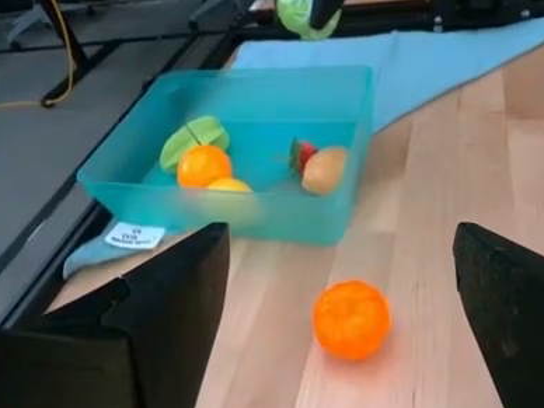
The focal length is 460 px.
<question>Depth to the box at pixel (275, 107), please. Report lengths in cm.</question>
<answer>51.7 centimetres</answer>
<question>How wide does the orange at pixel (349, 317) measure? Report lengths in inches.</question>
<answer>2.0 inches</answer>
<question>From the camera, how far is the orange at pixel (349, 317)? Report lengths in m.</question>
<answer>0.286 metres</answer>
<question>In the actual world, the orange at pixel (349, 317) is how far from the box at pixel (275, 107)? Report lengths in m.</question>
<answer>0.289 metres</answer>
